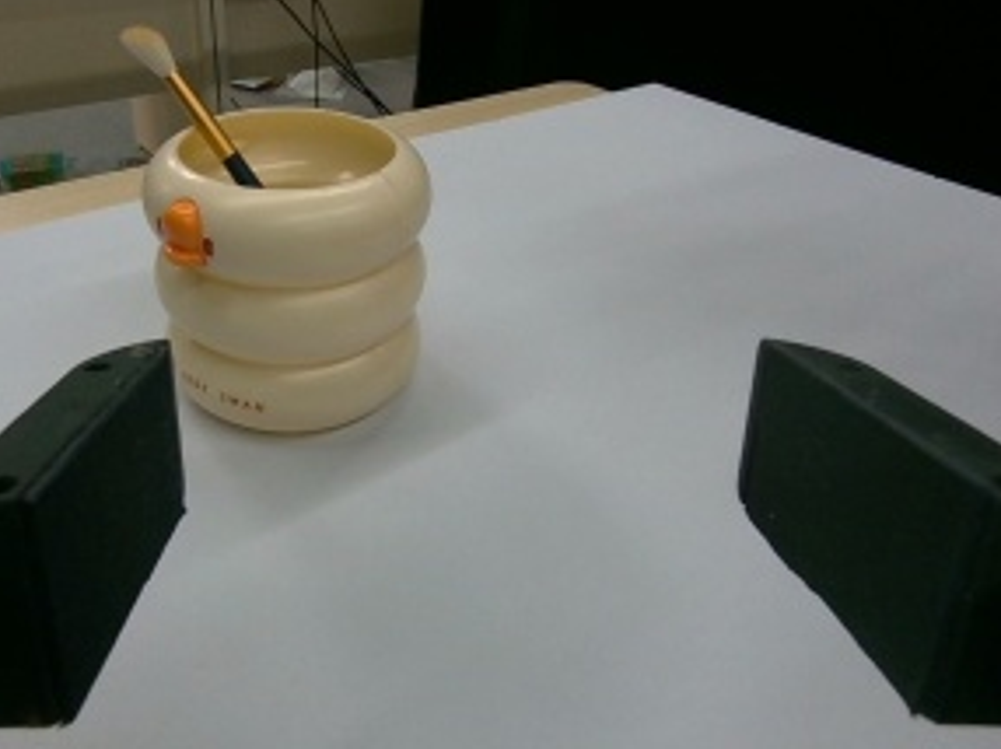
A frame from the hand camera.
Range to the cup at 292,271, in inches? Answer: Around 9.7 in.
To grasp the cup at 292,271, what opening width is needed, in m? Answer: I'd estimate 0.097 m.
